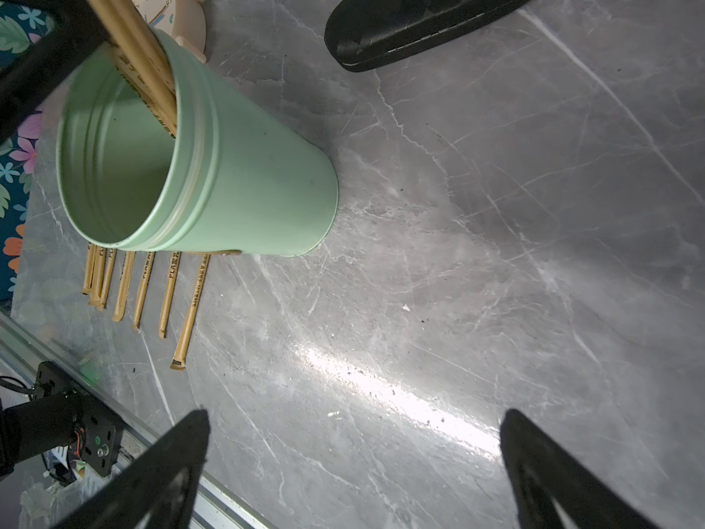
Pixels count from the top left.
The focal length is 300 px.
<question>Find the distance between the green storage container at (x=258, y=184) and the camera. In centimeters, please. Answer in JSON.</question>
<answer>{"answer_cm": 17}</answer>
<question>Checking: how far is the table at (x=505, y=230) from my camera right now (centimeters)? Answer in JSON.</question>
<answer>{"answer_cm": 22}</answer>
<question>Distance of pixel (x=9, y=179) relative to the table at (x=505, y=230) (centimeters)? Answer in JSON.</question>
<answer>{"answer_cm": 79}</answer>
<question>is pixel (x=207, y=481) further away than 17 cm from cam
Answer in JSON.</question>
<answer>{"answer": true}</answer>
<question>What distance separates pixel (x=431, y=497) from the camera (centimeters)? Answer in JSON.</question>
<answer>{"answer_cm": 24}</answer>
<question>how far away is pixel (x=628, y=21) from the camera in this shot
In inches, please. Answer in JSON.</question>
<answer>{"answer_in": 8}</answer>
